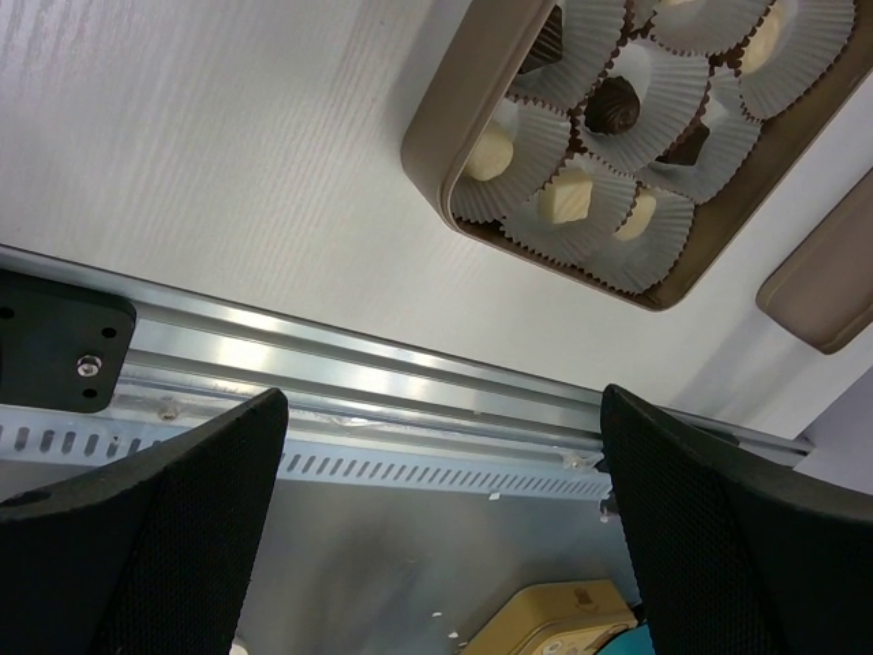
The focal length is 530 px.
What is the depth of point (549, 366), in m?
0.409
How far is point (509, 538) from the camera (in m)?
0.549
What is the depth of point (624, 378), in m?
0.455
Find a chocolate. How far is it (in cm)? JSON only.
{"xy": [614, 105], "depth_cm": 27.5}
